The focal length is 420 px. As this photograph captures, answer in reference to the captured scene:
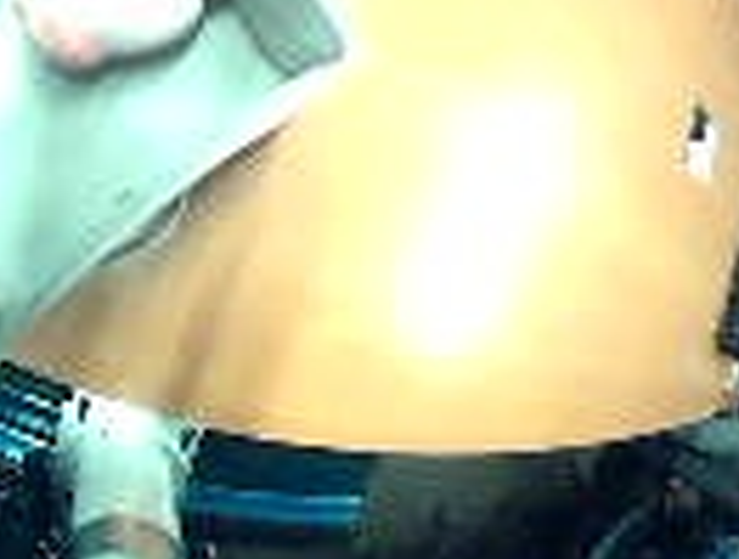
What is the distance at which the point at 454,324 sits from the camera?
0.52 metres

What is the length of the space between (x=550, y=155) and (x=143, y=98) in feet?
1.58

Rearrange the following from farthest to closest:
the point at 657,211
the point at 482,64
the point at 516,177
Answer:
the point at 657,211
the point at 516,177
the point at 482,64

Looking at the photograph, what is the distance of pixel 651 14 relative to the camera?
1.839 feet

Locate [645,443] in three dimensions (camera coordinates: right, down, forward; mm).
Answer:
(1326, 906, 1840)

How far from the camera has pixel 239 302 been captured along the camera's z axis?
39.9 centimetres

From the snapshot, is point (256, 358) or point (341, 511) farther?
point (341, 511)

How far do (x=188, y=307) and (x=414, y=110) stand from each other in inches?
11.59

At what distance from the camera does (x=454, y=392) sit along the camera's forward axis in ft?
1.80

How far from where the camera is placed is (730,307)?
1.00 meters

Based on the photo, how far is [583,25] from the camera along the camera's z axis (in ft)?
1.61

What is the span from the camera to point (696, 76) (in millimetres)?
677

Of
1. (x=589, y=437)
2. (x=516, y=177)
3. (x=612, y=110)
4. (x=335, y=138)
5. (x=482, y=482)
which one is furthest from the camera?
(x=482, y=482)

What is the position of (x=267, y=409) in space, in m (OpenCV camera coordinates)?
(-0.105, 0.135, 0.441)

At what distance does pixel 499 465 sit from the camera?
1843 mm

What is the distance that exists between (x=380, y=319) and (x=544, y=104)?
34.8cm

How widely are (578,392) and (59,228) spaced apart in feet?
2.48

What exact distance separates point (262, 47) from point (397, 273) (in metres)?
0.27

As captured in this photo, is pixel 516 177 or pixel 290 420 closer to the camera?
pixel 290 420

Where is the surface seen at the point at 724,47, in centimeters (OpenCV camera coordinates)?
(92.6, -55.8, 73.5)

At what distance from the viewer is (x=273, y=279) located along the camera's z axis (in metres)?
0.41

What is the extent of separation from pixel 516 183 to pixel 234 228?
1.120 feet

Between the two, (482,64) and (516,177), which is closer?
(482,64)
